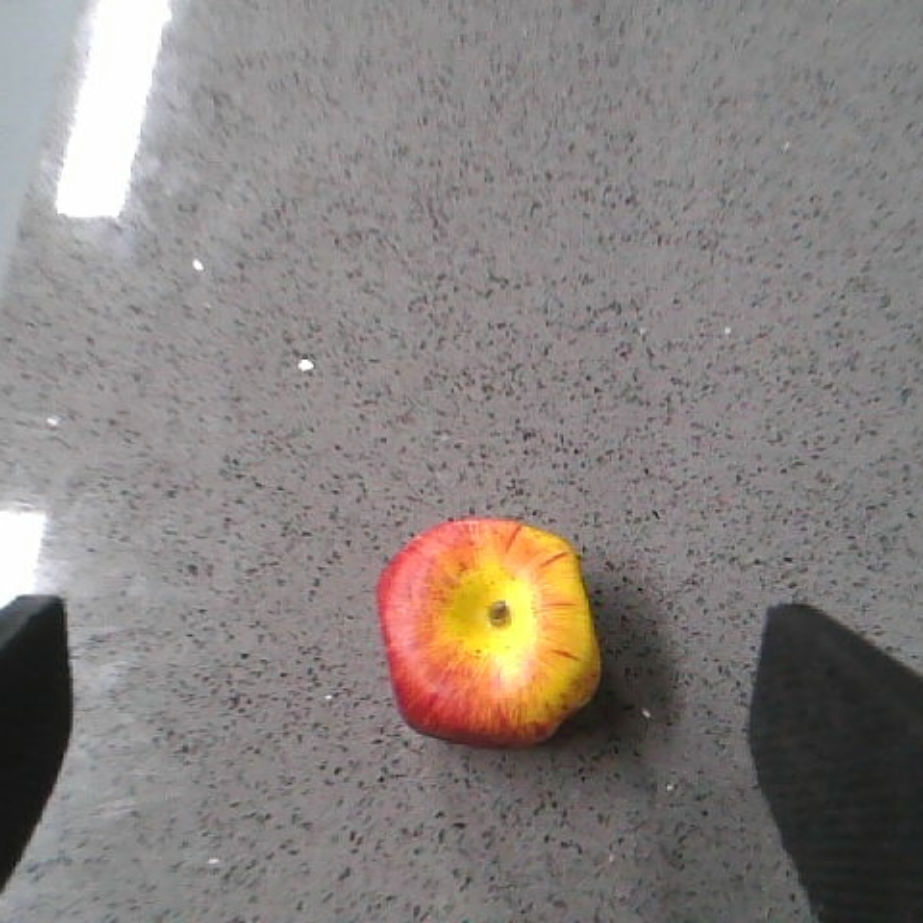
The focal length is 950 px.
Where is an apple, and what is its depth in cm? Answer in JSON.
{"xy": [485, 606], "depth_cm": 27.3}
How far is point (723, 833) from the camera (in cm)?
30.1
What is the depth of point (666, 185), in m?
0.411
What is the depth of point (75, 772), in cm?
31.3
